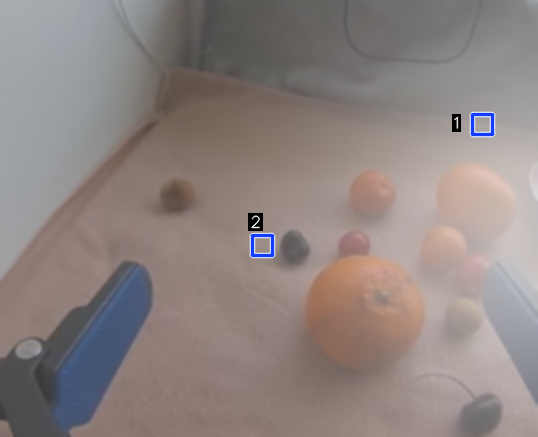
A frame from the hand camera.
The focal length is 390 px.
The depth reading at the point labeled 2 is 312 mm.
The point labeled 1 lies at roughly 442 mm from the camera.
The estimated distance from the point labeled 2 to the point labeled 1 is 337 mm.
